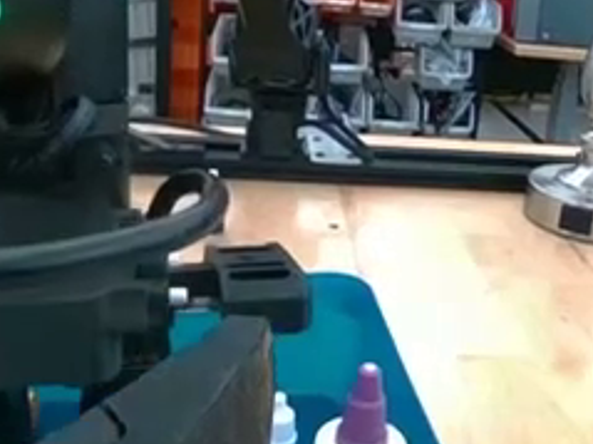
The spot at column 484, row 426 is 0.000 metres above the table.
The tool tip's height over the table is 0.189 metres.
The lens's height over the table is 0.241 metres.
